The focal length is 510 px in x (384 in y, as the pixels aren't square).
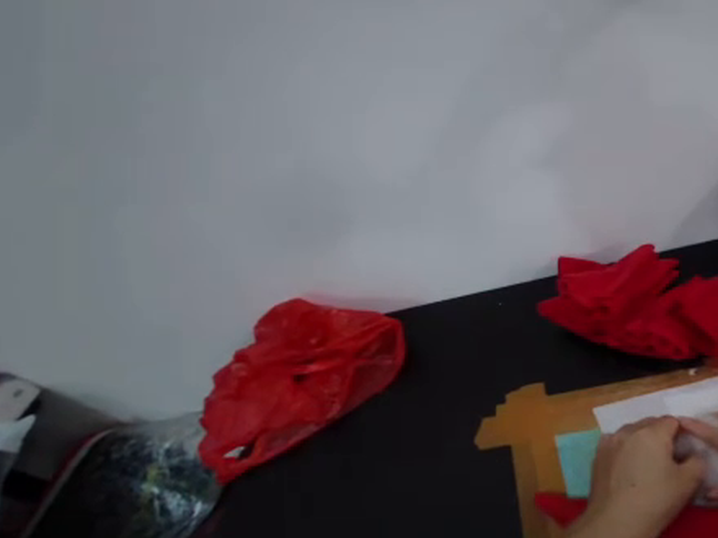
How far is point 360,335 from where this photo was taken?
65.1cm

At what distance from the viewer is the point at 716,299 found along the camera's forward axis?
453mm

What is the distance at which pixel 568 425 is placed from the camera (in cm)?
45.4

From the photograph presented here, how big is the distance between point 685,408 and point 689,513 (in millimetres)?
125

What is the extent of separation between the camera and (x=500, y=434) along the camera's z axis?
1.587ft

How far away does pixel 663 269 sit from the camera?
516mm

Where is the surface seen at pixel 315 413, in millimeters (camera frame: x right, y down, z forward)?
(-40, 206, 608)

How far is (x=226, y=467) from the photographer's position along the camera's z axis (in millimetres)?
602

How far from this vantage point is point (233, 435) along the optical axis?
639mm

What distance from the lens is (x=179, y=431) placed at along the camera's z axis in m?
0.93

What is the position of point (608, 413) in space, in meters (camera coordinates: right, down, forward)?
(0.226, 0.185, 0.441)

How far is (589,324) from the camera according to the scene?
506 mm

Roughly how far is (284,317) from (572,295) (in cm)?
35.3

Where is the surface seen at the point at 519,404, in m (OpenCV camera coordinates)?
(0.156, 0.185, 0.503)
